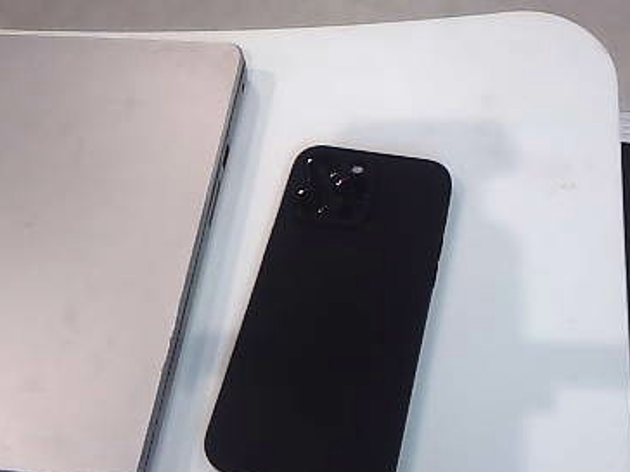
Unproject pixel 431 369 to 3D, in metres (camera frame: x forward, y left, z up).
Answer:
(0.344, -0.051, -0.058)

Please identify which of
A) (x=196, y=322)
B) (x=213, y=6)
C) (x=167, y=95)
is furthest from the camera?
(x=213, y=6)

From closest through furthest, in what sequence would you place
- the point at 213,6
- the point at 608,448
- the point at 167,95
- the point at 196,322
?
the point at 608,448 → the point at 196,322 → the point at 167,95 → the point at 213,6

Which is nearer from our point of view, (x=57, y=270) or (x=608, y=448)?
(x=608, y=448)

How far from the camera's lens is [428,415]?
335 millimetres

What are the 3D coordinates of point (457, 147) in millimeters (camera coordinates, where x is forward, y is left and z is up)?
(394, -72, 45)

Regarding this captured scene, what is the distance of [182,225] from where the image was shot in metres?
0.37

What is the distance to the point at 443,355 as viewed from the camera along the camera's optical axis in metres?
0.35

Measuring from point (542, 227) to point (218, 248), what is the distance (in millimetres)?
156

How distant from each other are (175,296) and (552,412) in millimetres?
170

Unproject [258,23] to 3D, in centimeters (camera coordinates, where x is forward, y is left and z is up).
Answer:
(137.2, 9.8, 37.3)

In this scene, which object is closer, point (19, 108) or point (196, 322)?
point (196, 322)

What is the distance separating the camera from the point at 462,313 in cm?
35.3

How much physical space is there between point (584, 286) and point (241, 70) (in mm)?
206

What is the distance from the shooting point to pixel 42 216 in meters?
0.39

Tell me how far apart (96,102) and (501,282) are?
22.6 centimetres

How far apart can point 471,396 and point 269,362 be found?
0.288 feet

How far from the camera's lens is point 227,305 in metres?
0.37

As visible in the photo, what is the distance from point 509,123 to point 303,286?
5.46 inches

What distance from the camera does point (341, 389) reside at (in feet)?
1.09

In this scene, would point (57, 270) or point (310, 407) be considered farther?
point (57, 270)

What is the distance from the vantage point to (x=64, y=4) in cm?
145.7

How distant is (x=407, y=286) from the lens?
0.35m
